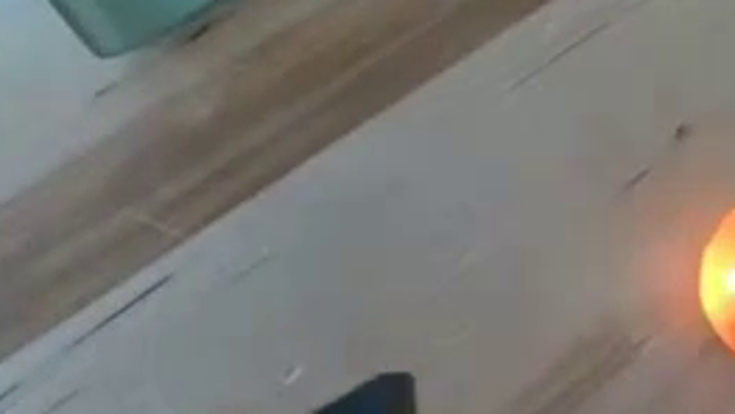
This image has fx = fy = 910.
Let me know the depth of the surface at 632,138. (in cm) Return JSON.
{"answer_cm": 14.6}

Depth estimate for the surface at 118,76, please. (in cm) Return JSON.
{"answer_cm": 13.9}

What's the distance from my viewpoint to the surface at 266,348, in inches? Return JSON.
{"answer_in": 5.4}

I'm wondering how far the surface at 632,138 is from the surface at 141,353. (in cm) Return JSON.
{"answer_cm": 8.2}

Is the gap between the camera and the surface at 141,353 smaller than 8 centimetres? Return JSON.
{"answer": false}

